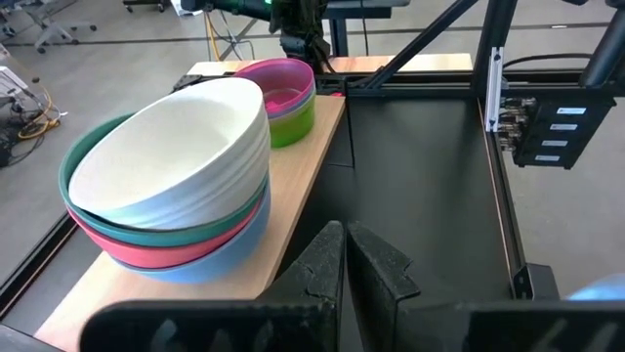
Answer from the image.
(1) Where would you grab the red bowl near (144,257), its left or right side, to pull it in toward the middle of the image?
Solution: Right.
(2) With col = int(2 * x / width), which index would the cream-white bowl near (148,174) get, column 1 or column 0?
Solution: Column 0.
